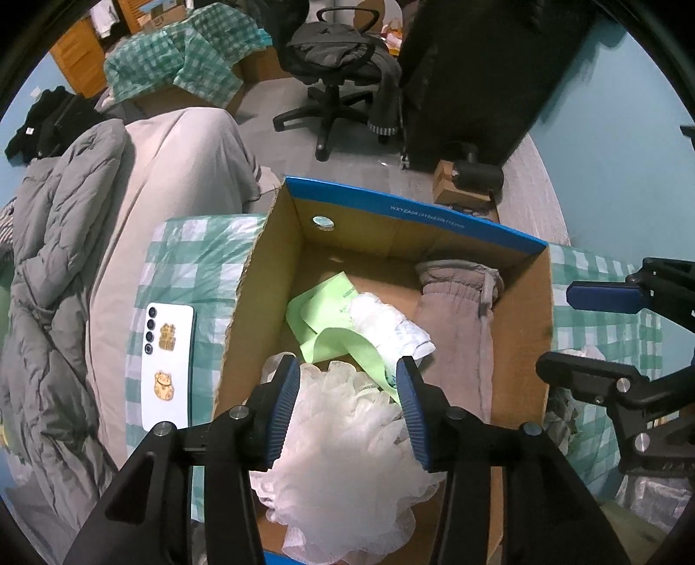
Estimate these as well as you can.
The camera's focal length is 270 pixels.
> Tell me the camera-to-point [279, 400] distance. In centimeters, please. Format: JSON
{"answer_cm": 9}
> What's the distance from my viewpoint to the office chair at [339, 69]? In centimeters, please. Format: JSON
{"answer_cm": 67}
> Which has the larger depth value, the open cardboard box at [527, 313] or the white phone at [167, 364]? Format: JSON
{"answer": "white phone"}
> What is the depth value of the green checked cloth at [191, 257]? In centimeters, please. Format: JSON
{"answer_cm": 27}
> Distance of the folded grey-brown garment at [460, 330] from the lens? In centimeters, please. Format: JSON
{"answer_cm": 22}
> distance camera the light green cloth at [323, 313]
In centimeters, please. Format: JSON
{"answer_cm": 25}
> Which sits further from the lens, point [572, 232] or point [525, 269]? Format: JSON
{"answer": "point [572, 232]"}
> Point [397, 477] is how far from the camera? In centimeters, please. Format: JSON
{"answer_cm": 14}
